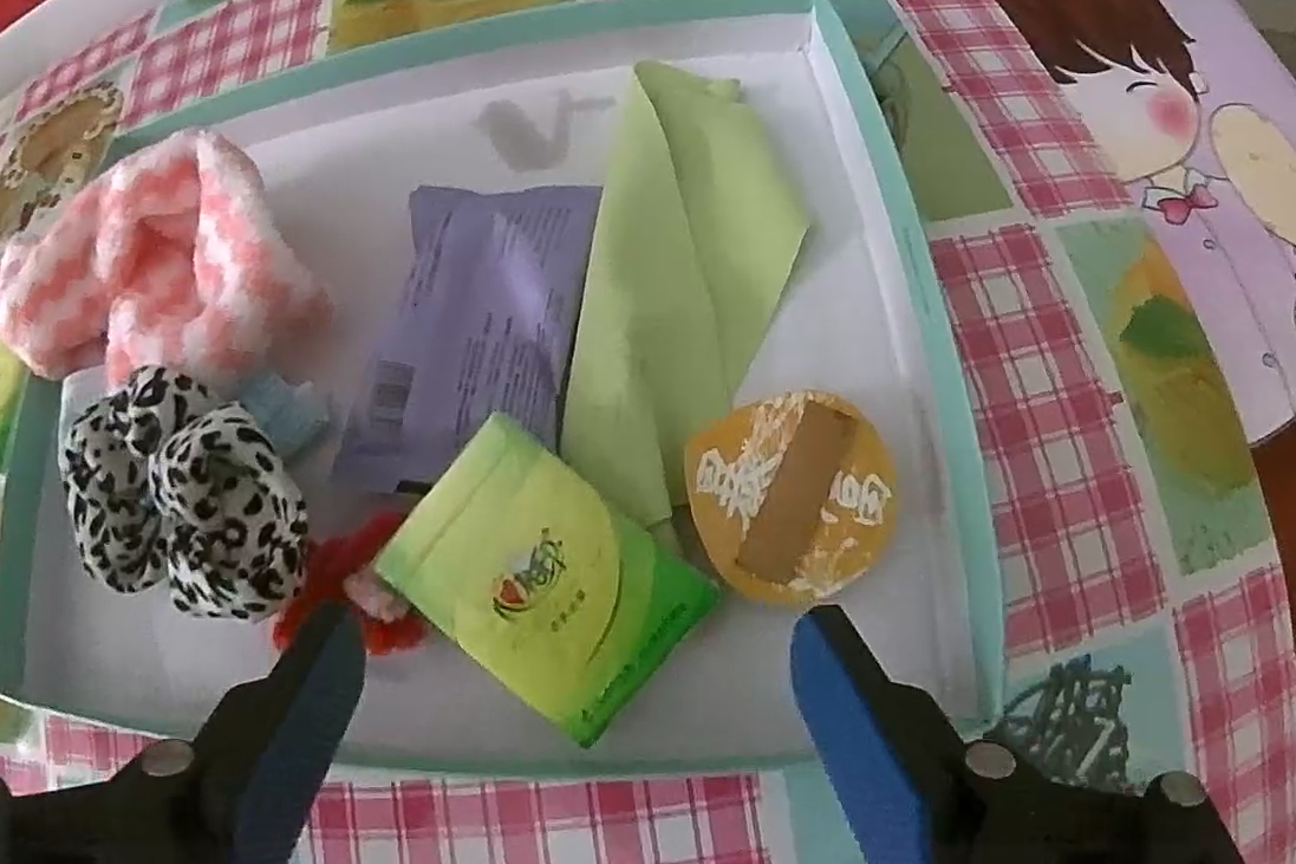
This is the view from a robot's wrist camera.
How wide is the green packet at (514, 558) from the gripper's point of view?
approx. 6.2 centimetres
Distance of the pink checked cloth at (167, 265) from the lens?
approx. 21.6 centimetres
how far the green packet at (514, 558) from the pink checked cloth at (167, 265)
approx. 16.2 centimetres
